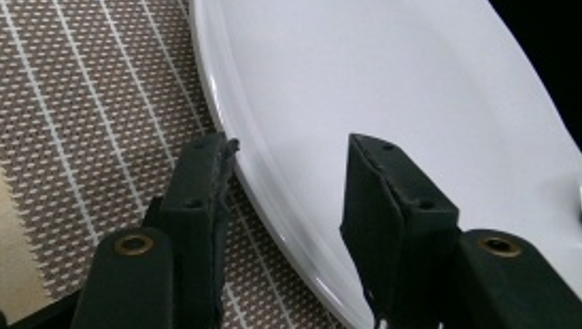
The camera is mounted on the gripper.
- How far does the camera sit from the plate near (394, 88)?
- roughly 0.186m
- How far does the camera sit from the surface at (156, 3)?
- roughly 0.133m
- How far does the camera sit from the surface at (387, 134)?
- roughly 0.172m
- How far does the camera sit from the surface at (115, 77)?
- roughly 0.116m
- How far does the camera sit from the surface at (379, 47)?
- roughly 0.190m
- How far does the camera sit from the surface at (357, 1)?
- roughly 0.191m
